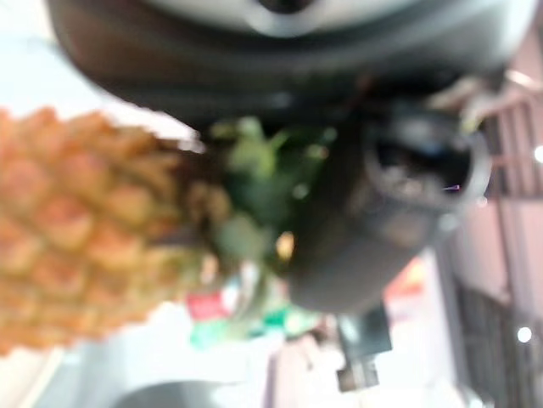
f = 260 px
Operator: Could you figure out which of the spot at (237, 338) and the spot at (57, 274) is farther away?
Options: the spot at (237, 338) | the spot at (57, 274)
Robot: the spot at (237, 338)
Operator: Could you figure out which of the spot at (292, 121) and the spot at (6, 240) is farther away?
Options: the spot at (6, 240) | the spot at (292, 121)
Robot: the spot at (6, 240)
Operator: Could you figure out which of the spot at (151, 140) and the spot at (327, 156) is farther away?
Options: the spot at (327, 156) | the spot at (151, 140)
Robot: the spot at (151, 140)
Operator: The spot at (457, 72) — depth?
Options: 4.5 cm | 1.4 cm | 0.8 cm | 2.5 cm
Robot: 4.5 cm
Operator: Not the pixel distance, the real one: how far is the spot at (57, 274) from the spot at (457, 72)?
Options: 13.7 cm | 8.3 cm
Robot: 13.7 cm
